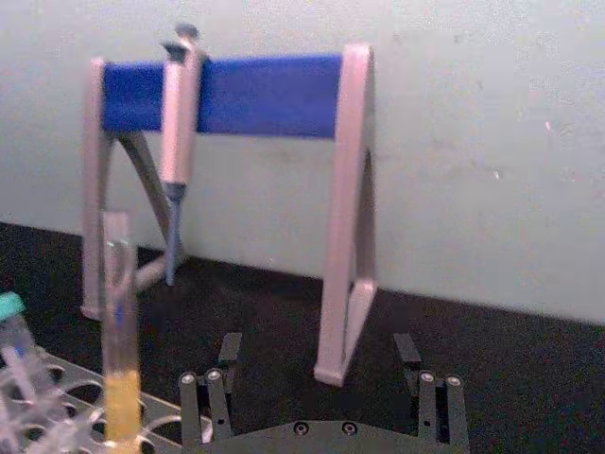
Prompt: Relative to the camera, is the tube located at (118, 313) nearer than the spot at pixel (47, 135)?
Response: Yes

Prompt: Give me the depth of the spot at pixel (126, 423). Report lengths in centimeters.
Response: 20.0cm.

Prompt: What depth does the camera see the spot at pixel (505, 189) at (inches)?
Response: It's roughly 15.2in from the lens.

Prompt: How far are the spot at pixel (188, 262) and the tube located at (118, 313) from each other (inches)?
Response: roughly 13.9in

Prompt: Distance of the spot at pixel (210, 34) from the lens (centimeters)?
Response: I'd say 44.4cm.

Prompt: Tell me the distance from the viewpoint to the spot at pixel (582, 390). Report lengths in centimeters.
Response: I'd say 31.5cm.

